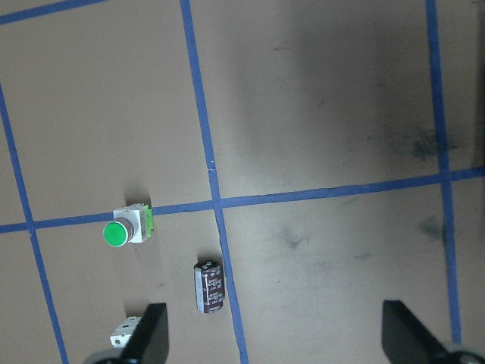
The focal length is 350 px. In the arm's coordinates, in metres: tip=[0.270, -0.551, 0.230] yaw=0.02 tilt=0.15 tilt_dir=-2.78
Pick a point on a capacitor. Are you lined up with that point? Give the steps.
Capacitor: at (208, 271)
Where the gripper would land: (285, 202)
Gap right in the image: about -0.083 m
Gap up in the image: about -0.072 m
Image right, in the arm's axes = (cos(yaw), sin(yaw)) = (cos(0.02), sin(0.02)) = (1.000, 0.020)
Image up, in the arm's axes = (-sin(yaw), cos(yaw)) = (-0.020, 1.000)
Move = gap right * image right + gap up * image up = -0.083 * (1.000, 0.020) + (-0.072) * (-0.020, 1.000) = (-0.082, -0.074) m
Target = tip + move = (0.270, -0.551) + (-0.082, -0.074) = (0.188, -0.625) m
Distance to move = sqrt((-0.082)^2 + (-0.074)^2) = 0.110 m
Lined up (within 0.02 m)? 0.110 >= 0.02, so no
